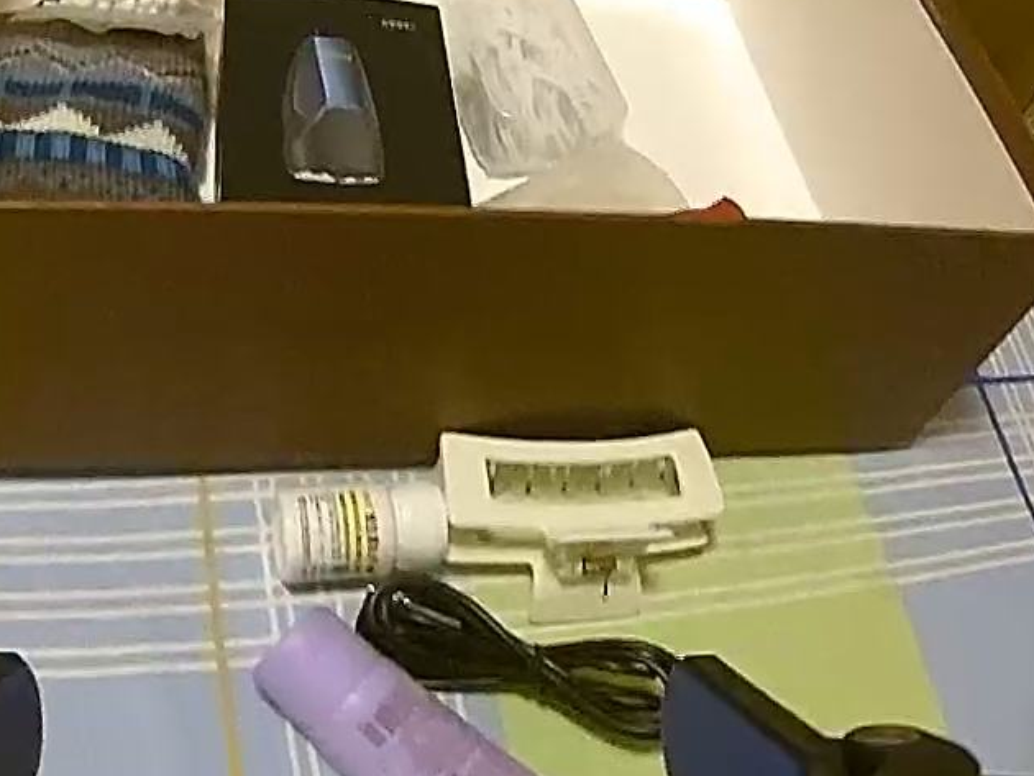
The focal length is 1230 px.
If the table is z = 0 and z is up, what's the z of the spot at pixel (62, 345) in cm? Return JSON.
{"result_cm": 6.7}

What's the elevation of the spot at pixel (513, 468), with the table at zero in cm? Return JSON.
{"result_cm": 2.2}

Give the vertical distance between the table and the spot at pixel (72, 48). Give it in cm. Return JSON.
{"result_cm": 2.7}

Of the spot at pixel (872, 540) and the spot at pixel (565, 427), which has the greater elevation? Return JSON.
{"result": "spot at pixel (565, 427)"}

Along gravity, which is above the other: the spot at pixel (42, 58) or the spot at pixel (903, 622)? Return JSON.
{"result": "spot at pixel (42, 58)"}

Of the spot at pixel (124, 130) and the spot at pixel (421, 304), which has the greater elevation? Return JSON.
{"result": "spot at pixel (421, 304)"}

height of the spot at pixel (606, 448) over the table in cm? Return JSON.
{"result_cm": 2.5}

